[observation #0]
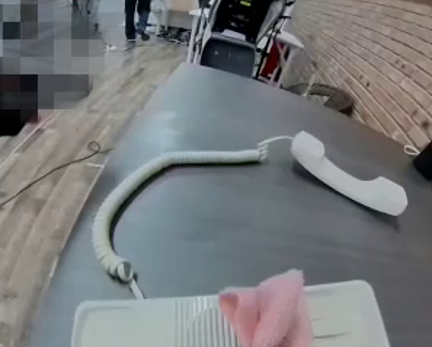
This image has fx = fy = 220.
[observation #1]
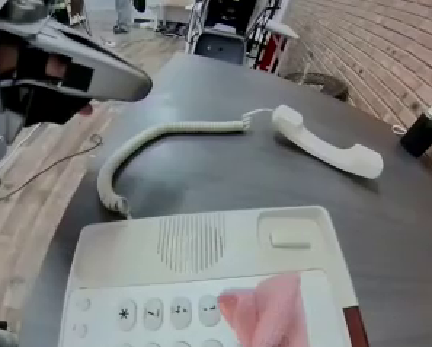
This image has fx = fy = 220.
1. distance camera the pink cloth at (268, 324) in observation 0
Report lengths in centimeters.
Roughly 8.5 centimetres from the viewpoint.
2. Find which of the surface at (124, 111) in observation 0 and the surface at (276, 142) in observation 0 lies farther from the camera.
The surface at (124, 111) in observation 0 is the more distant one.
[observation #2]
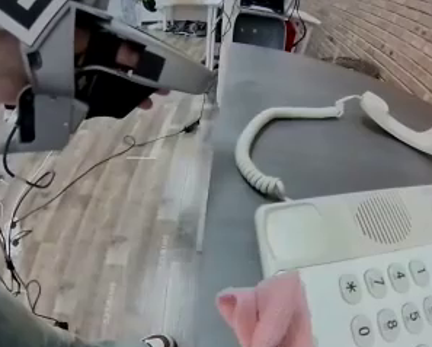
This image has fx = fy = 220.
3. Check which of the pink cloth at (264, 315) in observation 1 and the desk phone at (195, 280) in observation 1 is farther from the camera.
The desk phone is further.
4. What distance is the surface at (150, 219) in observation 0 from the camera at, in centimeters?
It's roughly 21.2 centimetres from the lens.
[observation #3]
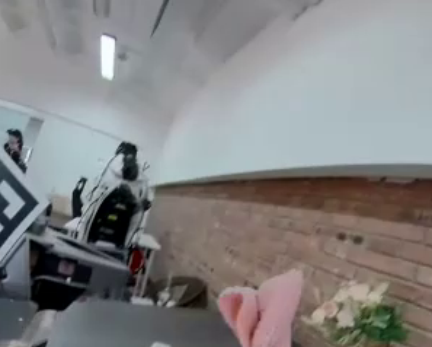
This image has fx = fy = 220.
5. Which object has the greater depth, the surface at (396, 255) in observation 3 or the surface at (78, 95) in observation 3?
That's the surface at (78, 95) in observation 3.
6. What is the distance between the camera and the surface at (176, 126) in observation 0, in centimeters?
Estimated at 34.1 centimetres.
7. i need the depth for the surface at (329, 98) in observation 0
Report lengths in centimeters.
Somewhere near 127.8 centimetres.
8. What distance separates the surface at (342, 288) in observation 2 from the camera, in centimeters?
10.8 centimetres.
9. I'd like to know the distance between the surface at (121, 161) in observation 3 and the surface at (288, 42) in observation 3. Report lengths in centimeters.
Around 144.1 centimetres.
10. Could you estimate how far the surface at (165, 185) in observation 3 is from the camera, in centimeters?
Depth: 365.4 centimetres.
